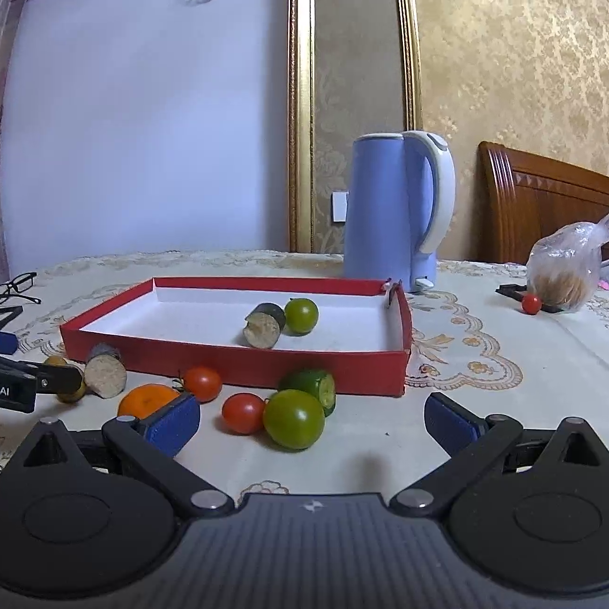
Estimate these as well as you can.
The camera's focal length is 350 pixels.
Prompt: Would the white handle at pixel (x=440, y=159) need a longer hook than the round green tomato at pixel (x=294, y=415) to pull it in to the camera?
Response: yes

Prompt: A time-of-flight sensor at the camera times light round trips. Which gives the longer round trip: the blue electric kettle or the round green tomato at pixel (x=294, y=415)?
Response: the blue electric kettle

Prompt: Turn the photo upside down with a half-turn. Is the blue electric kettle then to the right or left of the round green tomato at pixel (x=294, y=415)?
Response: left

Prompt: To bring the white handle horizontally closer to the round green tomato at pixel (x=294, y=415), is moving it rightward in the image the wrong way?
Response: yes

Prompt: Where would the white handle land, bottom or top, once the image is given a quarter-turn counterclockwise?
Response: top

